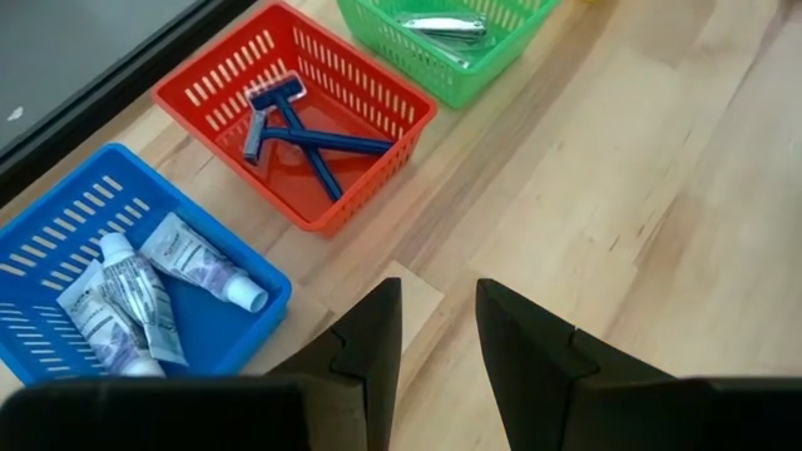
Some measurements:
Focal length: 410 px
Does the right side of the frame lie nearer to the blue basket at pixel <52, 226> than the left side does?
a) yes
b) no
b) no
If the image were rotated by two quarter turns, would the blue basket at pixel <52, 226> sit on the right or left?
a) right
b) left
a) right
